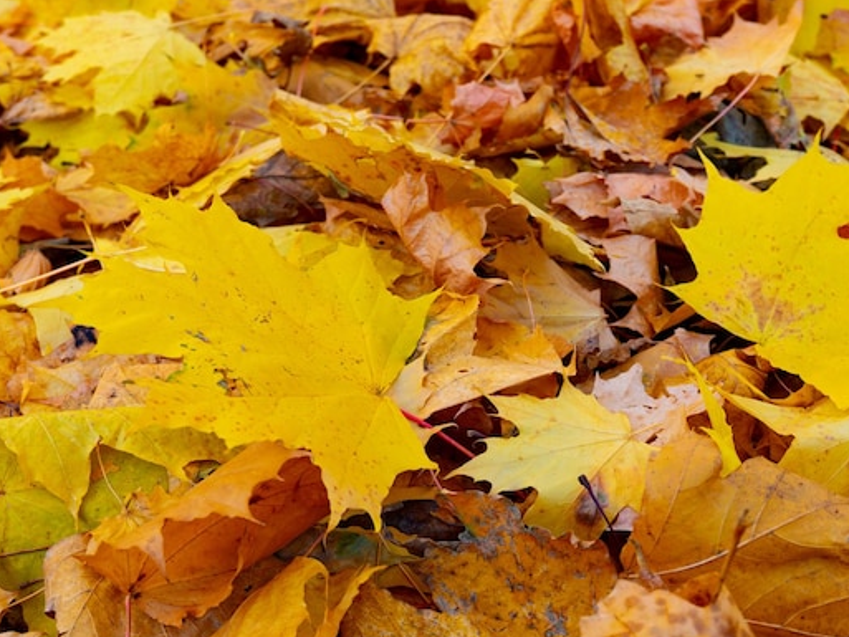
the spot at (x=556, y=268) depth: 0.591 m.
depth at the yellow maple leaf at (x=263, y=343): 0.487 m.
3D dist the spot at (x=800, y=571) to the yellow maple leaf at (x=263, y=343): 0.194 m.
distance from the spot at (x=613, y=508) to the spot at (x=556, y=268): 0.131 m.
